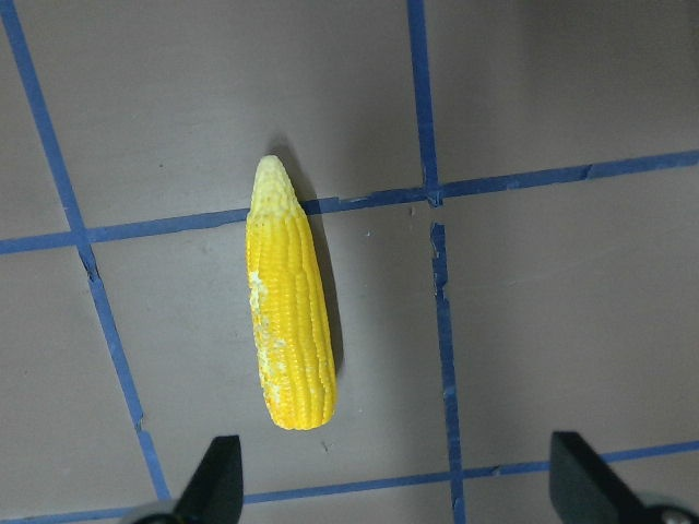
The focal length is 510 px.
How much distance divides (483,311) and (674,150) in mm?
162

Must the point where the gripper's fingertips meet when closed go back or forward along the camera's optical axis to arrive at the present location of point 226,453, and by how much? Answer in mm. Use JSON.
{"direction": "back", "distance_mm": 27}

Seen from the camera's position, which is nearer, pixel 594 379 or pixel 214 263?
pixel 214 263

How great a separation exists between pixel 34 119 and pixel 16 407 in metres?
0.218

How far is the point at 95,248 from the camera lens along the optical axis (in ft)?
1.120

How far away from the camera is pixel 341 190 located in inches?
13.10

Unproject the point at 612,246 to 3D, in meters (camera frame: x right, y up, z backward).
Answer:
(0.179, 0.012, -0.350)

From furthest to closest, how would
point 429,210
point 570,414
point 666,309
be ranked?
point 570,414
point 666,309
point 429,210

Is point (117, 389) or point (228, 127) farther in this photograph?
point (117, 389)

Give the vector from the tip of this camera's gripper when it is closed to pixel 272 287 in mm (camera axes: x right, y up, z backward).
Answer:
(-61, 43, -148)

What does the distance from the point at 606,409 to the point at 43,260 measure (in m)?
0.428

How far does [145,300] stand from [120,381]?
71 mm

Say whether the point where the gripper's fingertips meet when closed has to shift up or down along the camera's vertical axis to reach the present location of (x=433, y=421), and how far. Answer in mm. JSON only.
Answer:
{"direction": "down", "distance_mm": 66}

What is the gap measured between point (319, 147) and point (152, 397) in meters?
0.226

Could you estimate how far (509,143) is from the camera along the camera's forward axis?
32.4 centimetres

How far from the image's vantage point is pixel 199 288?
0.354m

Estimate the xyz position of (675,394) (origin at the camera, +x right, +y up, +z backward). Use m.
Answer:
(0.252, -0.102, -0.393)

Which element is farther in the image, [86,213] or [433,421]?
[433,421]

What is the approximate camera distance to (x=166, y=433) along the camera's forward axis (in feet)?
1.290

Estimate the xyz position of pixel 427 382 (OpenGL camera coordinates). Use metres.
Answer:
(0.057, -0.090, -0.384)

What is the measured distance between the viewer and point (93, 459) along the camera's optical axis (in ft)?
1.311

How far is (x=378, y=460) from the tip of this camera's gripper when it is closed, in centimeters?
26.7

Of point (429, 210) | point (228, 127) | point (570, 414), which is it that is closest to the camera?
point (228, 127)

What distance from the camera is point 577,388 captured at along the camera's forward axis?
388mm

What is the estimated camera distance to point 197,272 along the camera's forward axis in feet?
1.147

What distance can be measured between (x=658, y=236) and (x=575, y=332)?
8.7 centimetres

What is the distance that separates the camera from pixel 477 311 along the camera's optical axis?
1.195 feet
